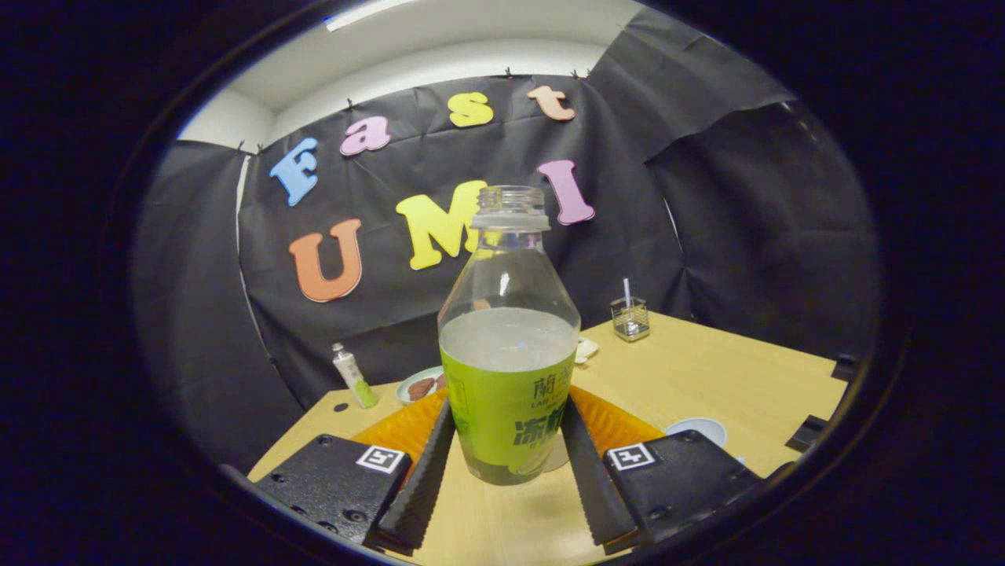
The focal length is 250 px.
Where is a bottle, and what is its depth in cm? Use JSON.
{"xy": [507, 321], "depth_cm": 9.3}
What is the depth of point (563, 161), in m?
0.844
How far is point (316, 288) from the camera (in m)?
0.682
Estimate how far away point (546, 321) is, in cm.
9.6
